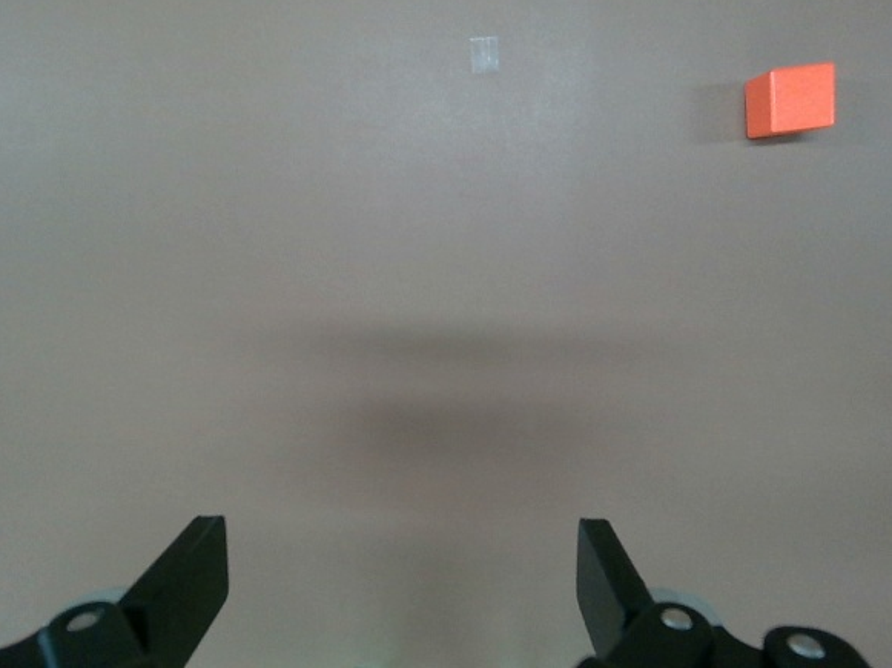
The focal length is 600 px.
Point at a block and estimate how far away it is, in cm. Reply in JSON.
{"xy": [791, 99], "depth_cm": 46.9}
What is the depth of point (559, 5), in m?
0.514
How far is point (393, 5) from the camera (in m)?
0.523
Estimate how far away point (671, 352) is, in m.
0.560
